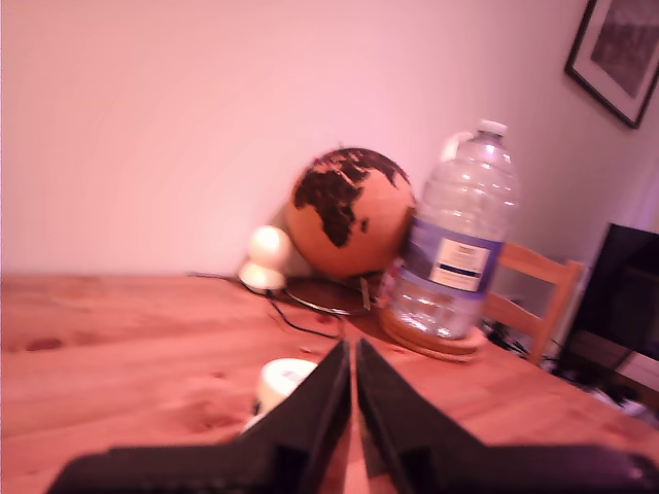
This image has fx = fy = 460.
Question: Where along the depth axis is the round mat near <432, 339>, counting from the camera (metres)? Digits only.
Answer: 0.760

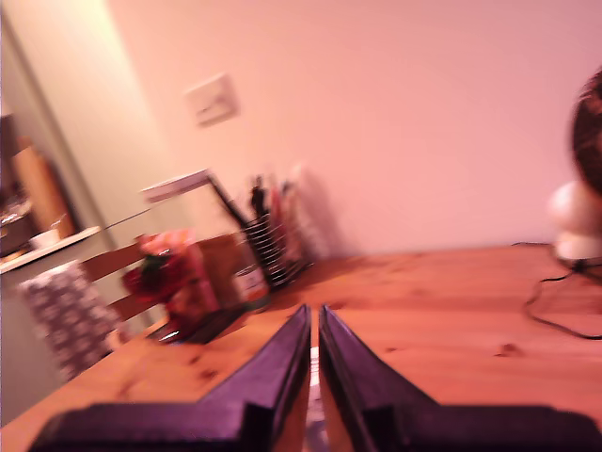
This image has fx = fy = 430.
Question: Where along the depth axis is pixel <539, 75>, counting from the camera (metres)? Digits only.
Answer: 0.646

